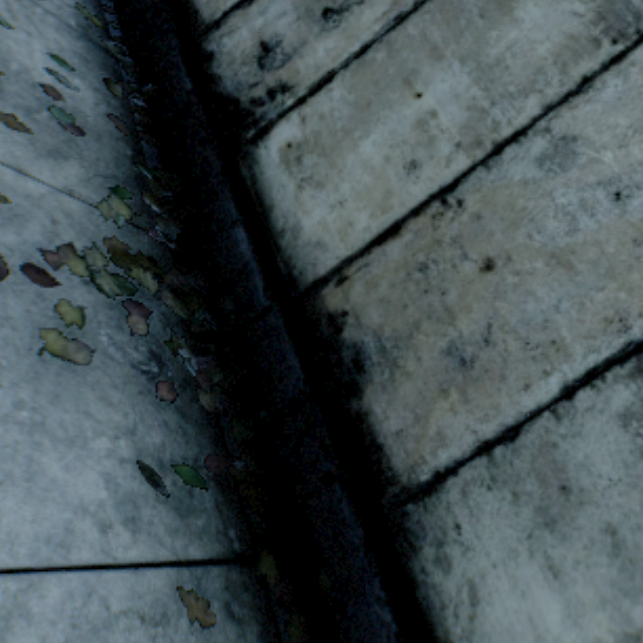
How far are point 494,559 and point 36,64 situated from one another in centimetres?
371

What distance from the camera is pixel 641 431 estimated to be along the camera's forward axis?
2514mm

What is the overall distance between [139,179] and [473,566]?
2.98 meters

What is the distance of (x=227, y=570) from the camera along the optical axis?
3.01 metres

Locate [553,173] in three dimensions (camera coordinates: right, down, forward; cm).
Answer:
(111, -71, 301)

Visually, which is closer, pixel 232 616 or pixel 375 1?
pixel 232 616

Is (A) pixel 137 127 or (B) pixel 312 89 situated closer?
(B) pixel 312 89

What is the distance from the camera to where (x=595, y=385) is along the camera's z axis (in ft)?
8.73

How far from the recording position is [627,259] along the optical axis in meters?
2.70

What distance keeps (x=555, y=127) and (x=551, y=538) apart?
1.86 meters

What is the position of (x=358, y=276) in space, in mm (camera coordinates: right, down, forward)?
(210, -250, 3518)

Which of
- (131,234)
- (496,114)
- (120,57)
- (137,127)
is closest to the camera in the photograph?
(496,114)

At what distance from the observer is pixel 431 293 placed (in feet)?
10.6

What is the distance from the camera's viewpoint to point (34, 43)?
428 cm

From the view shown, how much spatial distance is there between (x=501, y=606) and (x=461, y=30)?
288 cm

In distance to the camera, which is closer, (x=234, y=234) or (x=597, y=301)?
(x=597, y=301)

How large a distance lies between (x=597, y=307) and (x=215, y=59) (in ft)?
10.9

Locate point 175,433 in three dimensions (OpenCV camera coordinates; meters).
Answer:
(-0.62, 0.48, 3.23)

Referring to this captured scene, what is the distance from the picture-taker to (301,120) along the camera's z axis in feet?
13.4

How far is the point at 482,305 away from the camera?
306 centimetres

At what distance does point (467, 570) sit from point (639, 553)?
2.28 feet

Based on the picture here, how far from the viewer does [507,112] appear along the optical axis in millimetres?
3244

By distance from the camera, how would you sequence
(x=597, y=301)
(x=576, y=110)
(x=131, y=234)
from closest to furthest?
1. (x=597, y=301)
2. (x=576, y=110)
3. (x=131, y=234)
